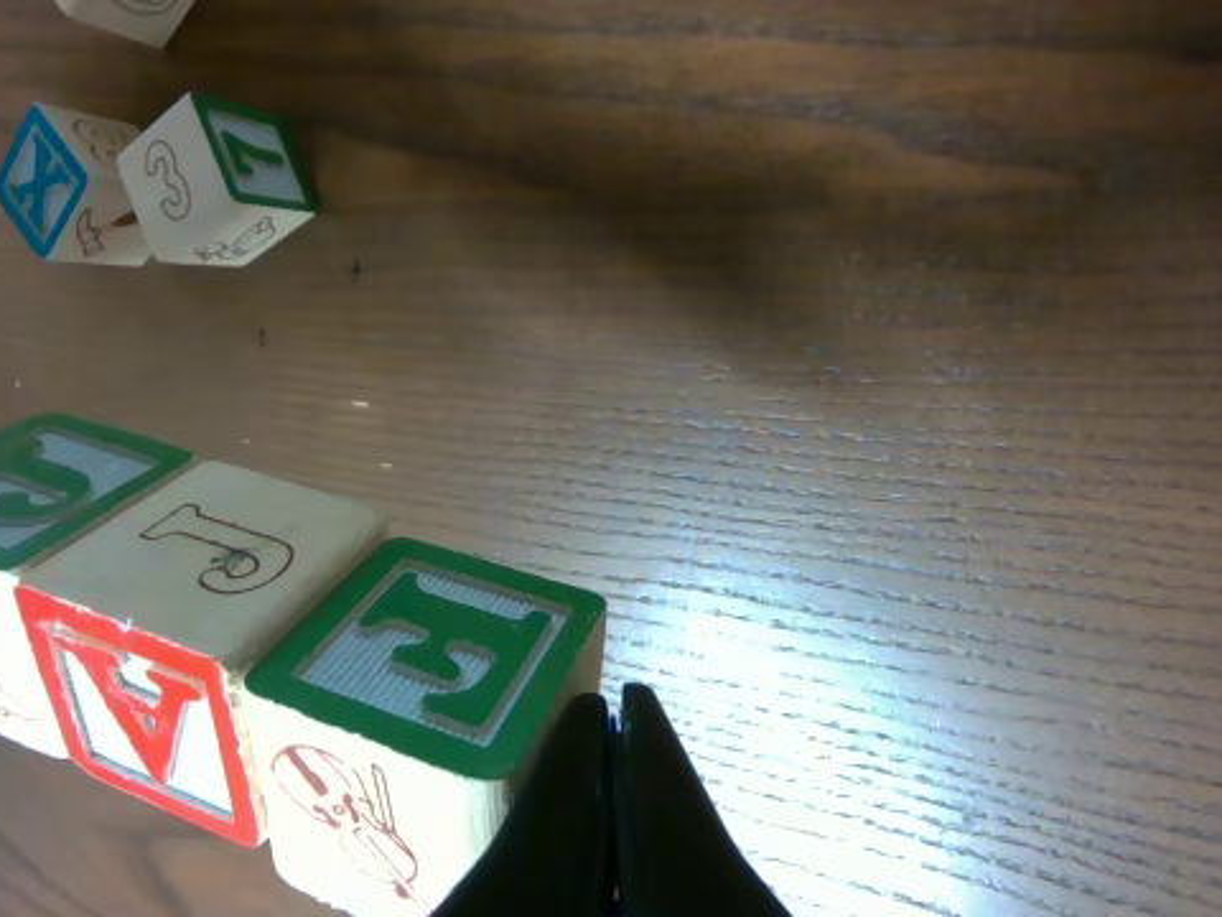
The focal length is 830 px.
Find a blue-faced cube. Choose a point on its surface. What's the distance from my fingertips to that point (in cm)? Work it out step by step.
Where the fingertips would meet: at (586, 758), depth ≈ 9.5 cm
Blue-faced cube: at (62, 189), depth ≈ 21.2 cm
Forward = object depth - fingertip depth = 21.2 - 9.5 = 11.7 cm
Right of the fingertips ≈ -13.6 cm
Down from the fingertips ≈ -10.3 cm
Distance = √(forward² + right² + down²) = √(11.7² + (-13.6)² + (-10.3)²) = 20.7 cm
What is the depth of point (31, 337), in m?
0.270
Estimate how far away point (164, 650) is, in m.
0.085
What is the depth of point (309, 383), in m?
0.225
